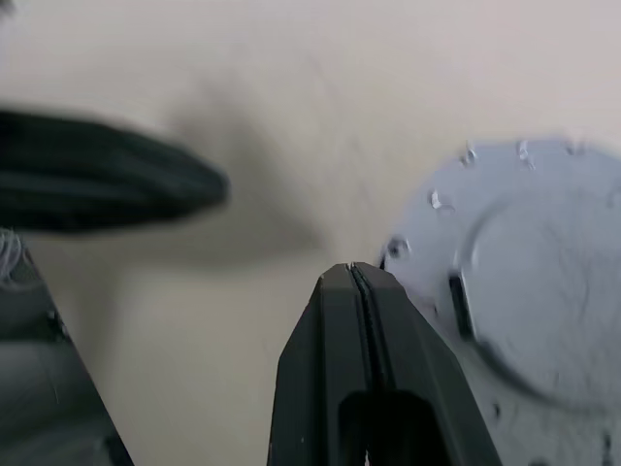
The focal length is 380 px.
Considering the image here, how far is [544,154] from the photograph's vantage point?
0.326 ft

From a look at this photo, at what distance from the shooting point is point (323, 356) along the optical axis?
0.205ft

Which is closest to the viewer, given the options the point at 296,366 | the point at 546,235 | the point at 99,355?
the point at 296,366

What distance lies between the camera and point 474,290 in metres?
0.09

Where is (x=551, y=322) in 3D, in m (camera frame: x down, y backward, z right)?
(0.020, -0.082, 0.053)

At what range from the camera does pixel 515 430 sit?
0.251 ft

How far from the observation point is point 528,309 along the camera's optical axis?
0.274 ft

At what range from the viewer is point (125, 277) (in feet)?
0.47

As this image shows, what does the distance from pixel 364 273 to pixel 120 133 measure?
7.5 cm

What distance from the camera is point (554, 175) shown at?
0.10 metres

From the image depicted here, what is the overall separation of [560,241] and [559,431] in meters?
0.04

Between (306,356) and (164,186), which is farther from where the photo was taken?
(164,186)

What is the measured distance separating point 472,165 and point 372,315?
54mm

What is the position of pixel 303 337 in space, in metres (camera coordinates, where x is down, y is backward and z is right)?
(0.019, -0.070, 0.000)

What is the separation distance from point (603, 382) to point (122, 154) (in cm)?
12.4

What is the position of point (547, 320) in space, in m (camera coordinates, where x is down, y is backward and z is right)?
(0.019, -0.082, 0.053)

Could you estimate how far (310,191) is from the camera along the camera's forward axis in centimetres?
16.1

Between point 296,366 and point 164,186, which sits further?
point 164,186

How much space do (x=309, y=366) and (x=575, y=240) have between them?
7.1 cm

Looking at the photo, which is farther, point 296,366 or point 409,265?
point 409,265

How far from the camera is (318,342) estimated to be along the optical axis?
6.7cm

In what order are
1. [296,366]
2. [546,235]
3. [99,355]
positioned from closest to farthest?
1. [296,366]
2. [546,235]
3. [99,355]
